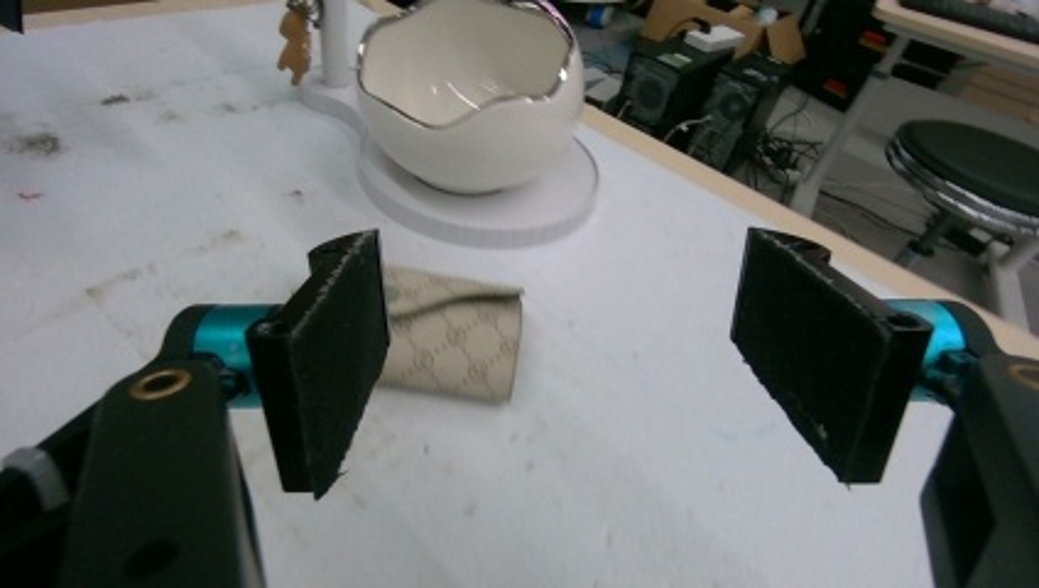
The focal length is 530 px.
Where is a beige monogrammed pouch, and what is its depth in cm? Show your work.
Position in the image: (457, 314)
Edges: (440, 390), (456, 276)
Size in the image = √((456 − 440)² + (390 − 276)²) = 115 px
Actual size ≈ 5.3 cm
Depth = focal length × actual size / size in the image = 530 × 5.3 / 115 = 24.4 cm
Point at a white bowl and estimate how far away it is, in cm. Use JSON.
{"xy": [471, 67], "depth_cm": 36.2}
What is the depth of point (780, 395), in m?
0.103
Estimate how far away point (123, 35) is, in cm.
44.4
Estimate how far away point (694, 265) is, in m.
0.344
